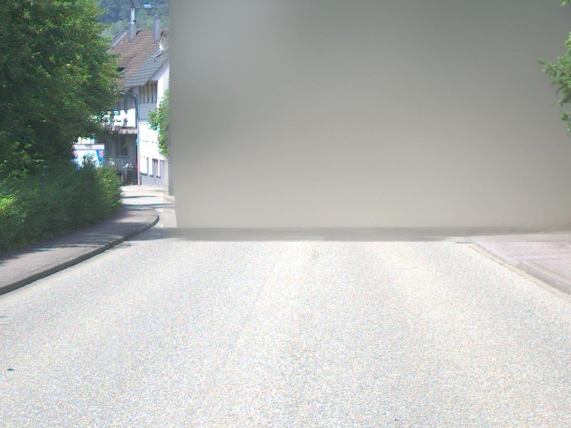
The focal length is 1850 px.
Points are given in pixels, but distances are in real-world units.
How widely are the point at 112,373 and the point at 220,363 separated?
2.95 feet

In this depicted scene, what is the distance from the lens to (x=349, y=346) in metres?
15.8

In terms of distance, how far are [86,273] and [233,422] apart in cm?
1728

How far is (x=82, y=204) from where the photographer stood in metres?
39.5

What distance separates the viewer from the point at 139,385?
43.4 feet

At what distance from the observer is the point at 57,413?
11948 millimetres

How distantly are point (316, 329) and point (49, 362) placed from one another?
307 centimetres

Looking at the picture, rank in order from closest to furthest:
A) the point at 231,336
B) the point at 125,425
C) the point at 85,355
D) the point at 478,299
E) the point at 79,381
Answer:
the point at 125,425
the point at 79,381
the point at 85,355
the point at 231,336
the point at 478,299

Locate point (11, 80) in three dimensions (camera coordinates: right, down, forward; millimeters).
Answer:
(-6084, -2934, 40875)

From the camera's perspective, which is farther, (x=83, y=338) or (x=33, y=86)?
(x=33, y=86)

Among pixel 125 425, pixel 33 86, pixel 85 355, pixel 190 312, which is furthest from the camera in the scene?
pixel 33 86

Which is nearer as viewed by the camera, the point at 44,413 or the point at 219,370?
the point at 44,413

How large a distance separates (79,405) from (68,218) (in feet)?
85.7

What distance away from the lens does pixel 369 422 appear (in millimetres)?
11326

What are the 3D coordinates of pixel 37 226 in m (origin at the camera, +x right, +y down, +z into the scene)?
(-4.53, 0.23, 33.63)

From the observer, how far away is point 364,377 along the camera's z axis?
44.7 feet

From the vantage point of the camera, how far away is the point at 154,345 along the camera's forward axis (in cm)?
1631

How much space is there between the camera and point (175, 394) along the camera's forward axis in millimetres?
12637

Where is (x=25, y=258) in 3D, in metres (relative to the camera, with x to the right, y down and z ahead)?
(-4.37, 0.74, 31.05)

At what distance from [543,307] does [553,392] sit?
24.0ft

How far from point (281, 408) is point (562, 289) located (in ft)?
37.8

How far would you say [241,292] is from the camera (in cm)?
2234

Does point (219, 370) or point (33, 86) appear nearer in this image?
point (219, 370)
